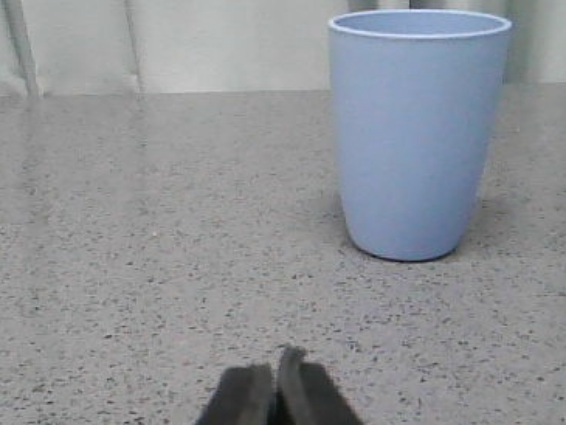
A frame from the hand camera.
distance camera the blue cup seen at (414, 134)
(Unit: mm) 320 millimetres
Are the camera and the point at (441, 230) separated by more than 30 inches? No
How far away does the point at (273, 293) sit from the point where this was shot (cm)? 32.6 centimetres
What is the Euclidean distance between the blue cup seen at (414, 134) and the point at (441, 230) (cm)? 5.2 centimetres
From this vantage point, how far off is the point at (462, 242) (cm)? 37.4 centimetres
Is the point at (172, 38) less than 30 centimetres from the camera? No
